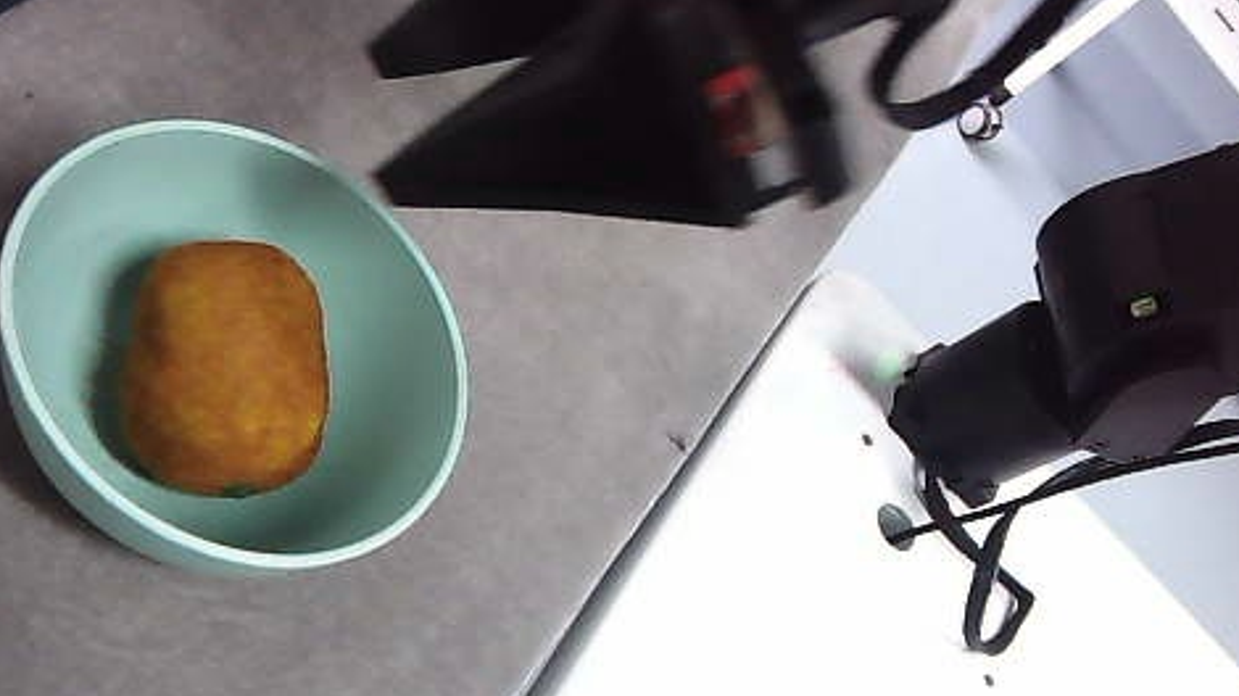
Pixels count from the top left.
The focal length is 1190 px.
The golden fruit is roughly 2.1 in across.
